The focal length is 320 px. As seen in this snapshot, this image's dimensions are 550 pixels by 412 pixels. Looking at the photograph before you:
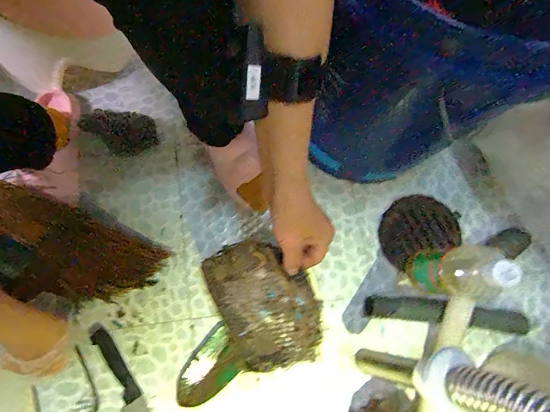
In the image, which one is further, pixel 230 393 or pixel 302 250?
pixel 230 393

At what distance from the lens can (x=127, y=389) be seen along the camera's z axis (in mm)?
466

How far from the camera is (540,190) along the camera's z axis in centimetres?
51.0

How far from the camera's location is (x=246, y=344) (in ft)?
1.403

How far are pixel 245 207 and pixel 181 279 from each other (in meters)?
0.158

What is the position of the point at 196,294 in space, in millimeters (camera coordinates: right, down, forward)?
(-126, 142, 510)

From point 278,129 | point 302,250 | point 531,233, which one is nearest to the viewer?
point 278,129

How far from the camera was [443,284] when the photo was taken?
1.627ft

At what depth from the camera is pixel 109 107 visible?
0.557 metres

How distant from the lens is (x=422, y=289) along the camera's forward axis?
0.515 m

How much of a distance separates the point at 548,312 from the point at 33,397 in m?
0.790

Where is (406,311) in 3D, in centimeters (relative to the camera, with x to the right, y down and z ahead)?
(19.6, 15.9, 51.1)

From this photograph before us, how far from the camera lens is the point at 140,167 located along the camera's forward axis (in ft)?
1.802

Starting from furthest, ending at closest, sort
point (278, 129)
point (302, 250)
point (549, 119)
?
point (549, 119)
point (302, 250)
point (278, 129)

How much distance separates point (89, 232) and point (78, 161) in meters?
0.120

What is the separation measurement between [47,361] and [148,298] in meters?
0.153

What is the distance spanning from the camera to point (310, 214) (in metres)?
0.342

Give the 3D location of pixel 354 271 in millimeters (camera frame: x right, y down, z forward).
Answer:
(128, 108, 545)

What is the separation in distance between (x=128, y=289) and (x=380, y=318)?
39.8 cm

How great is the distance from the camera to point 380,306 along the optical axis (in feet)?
1.720

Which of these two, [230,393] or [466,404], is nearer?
[466,404]

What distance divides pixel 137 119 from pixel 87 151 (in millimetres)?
102

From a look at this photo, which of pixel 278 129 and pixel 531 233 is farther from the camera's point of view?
pixel 531 233
